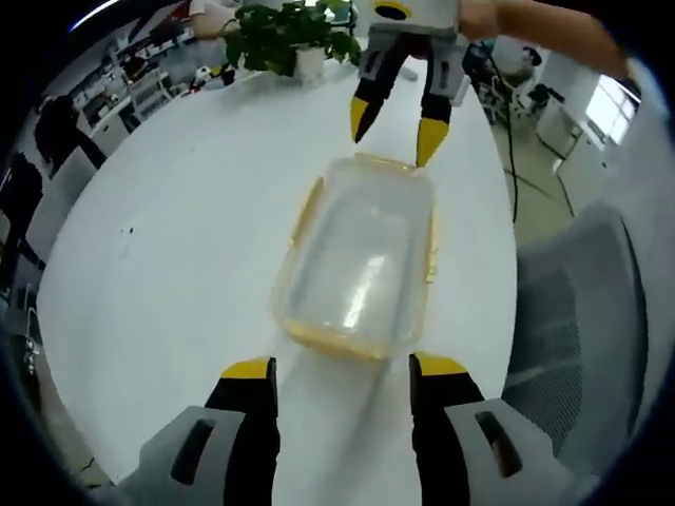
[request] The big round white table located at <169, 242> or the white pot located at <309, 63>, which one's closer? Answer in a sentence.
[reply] Weighing the white pot located at <309, 63> against the big round white table located at <169, 242> for camera distance, the nearer is the big round white table.
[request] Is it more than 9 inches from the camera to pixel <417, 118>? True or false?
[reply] True.
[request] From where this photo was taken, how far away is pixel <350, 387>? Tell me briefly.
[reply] From the lens, pixel <350, 387> is about 183 millimeters away.
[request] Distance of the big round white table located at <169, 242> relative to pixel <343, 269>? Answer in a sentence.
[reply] Taking depth into account, pixel <343, 269> and the big round white table located at <169, 242> are 250 millimeters apart.
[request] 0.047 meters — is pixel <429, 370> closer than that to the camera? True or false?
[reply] False.
